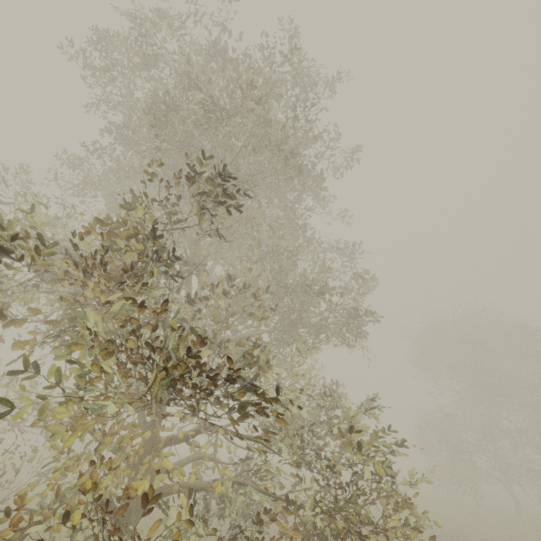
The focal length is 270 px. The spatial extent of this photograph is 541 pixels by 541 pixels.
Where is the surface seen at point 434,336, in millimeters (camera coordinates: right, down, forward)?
(17252, 6999, 28531)

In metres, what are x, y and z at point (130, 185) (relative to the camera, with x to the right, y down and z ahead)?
(-4.96, -3.01, 9.59)

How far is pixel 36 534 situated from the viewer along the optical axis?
8.22 m

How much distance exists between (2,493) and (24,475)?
4.37 meters

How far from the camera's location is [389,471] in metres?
3.62

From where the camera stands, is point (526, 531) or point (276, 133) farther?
point (526, 531)

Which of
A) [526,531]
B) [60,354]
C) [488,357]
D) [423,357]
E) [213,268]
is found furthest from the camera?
[423,357]

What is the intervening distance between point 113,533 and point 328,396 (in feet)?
12.8

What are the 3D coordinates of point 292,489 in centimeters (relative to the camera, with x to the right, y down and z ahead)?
(38, 374, 461)

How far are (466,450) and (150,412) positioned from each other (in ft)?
92.4

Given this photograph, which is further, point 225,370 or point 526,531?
point 526,531

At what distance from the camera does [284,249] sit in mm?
8680

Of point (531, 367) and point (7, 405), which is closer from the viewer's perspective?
point (7, 405)

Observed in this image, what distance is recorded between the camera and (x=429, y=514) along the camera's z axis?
1877 centimetres

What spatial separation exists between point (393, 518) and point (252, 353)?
359cm

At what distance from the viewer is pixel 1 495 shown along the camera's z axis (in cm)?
1124

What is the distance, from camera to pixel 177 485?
2355 millimetres

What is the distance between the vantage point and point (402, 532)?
4535mm

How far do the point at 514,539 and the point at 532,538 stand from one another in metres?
1.31

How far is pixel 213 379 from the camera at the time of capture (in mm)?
2541

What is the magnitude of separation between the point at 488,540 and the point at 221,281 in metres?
23.7

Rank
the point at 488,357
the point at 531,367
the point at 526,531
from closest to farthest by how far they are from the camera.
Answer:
1. the point at 526,531
2. the point at 531,367
3. the point at 488,357

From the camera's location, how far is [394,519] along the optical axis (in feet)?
14.4
